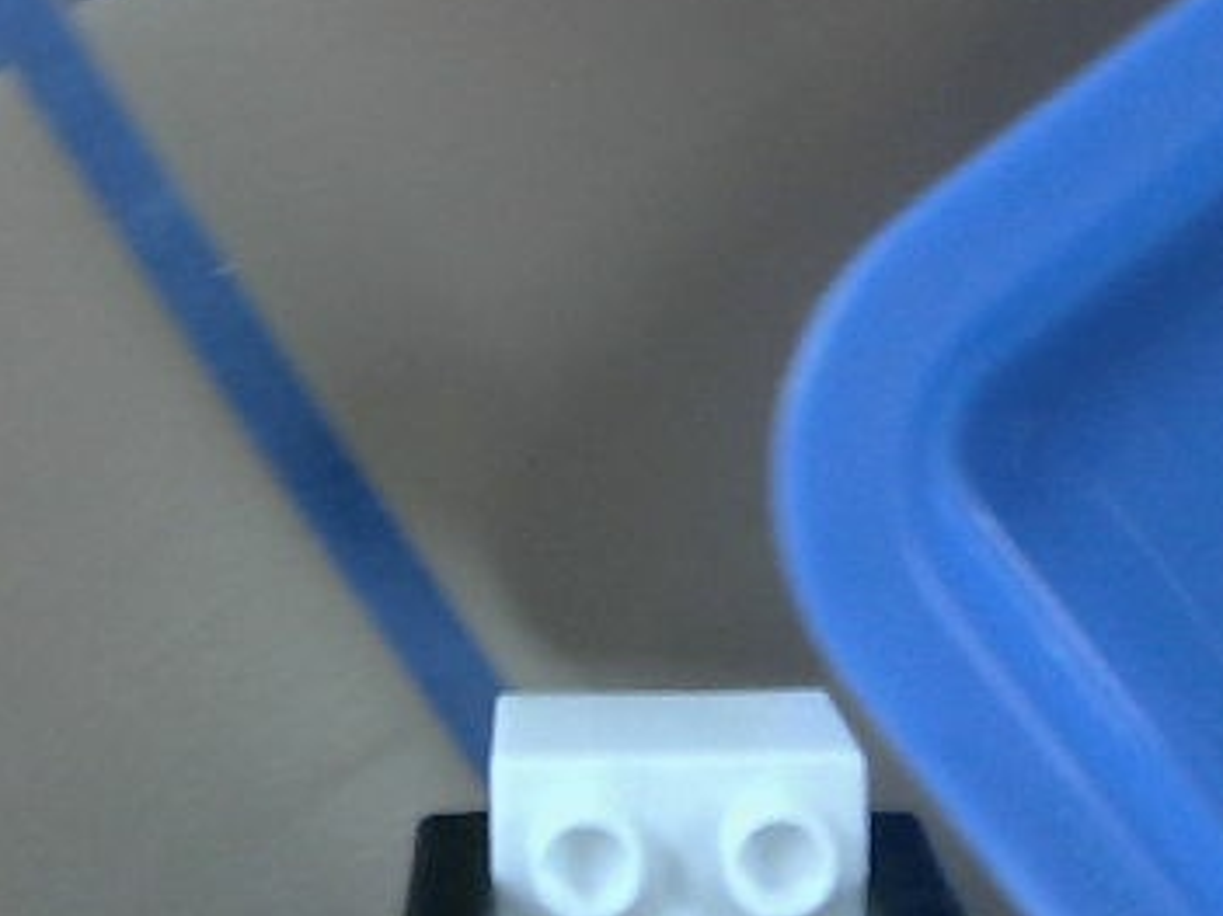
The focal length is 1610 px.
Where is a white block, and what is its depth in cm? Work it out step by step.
Position in the image: (677, 834)
Edges: (496, 905), (862, 905)
Size in the image = 862 - 496 = 366 px
Actual size ~ 3.1 cm
Distance from the camera = focal length * actual size / size in the image = 1610 * 3.1 / 366 = 13.6 cm
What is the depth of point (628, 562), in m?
0.216
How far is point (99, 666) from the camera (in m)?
0.226
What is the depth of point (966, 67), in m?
0.211
